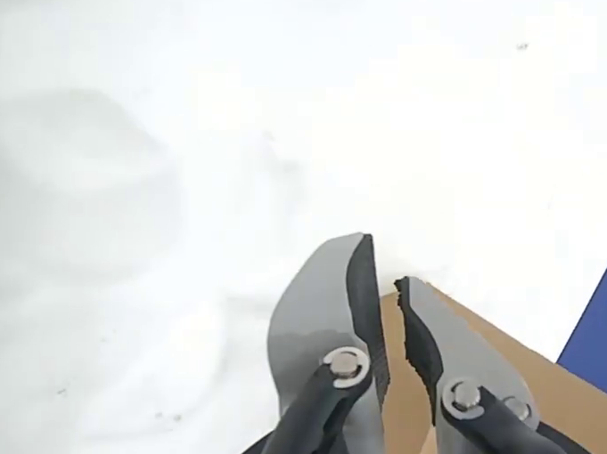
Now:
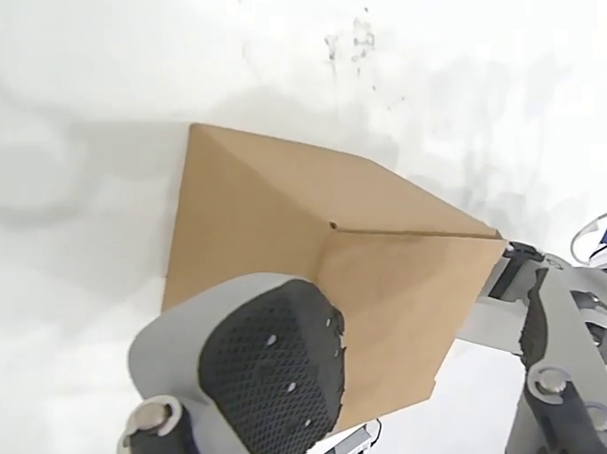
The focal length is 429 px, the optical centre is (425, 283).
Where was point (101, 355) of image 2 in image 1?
out of view
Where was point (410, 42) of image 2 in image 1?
[466, 289]
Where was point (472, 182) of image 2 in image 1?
hidden
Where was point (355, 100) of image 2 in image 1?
hidden
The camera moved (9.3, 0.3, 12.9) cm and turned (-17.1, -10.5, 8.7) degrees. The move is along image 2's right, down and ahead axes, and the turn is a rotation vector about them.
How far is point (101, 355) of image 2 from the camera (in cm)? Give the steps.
In image 1: out of view, so can't triangulate
Estimated depth ≈ 15.8 cm
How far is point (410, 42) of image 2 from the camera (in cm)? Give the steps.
In image 1: (466, 289)
Lens distortion: small
Corrected for the turn = (466, 289) rotated by (17.1, 10.5, -8.7) degrees = (542, 142)
Shift in x = 542 − 410 = 132 px
Pixels from centre = 542 − 425 = 117 px
Depth = (focal length × move right − pixels from centre × move ahead) / shift = (429 × 9.3 − 117 × 12.9) / 132 = (3989.7 − 1509.3) / 132 = 2480.4 / 132 = 18.8 cm
